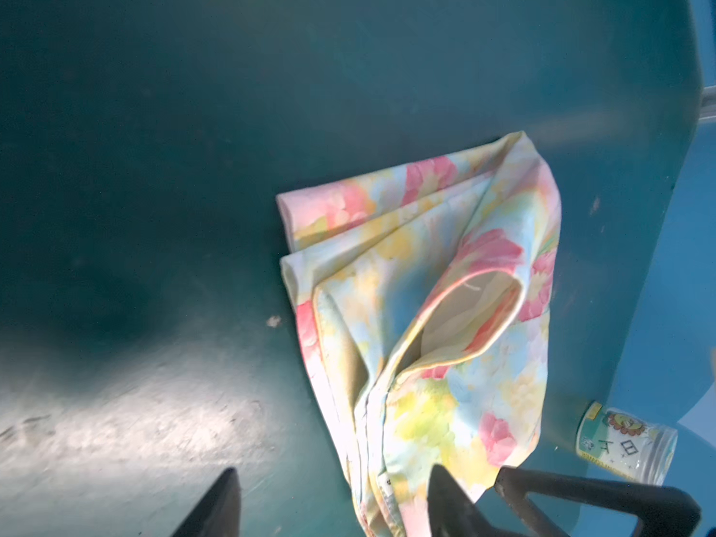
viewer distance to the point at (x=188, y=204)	4.6 in
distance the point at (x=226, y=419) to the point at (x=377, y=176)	5.1 in
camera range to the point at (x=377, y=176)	6.5 in
